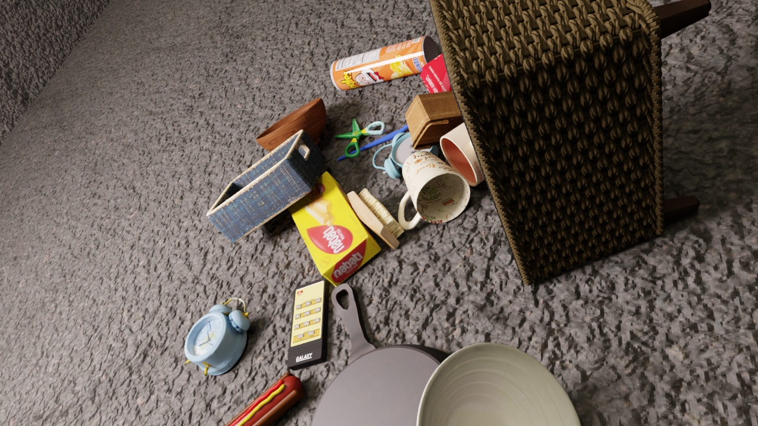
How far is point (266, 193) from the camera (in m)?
0.905
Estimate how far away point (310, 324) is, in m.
0.782
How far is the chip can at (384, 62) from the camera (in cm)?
105.5
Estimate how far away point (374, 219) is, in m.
0.802
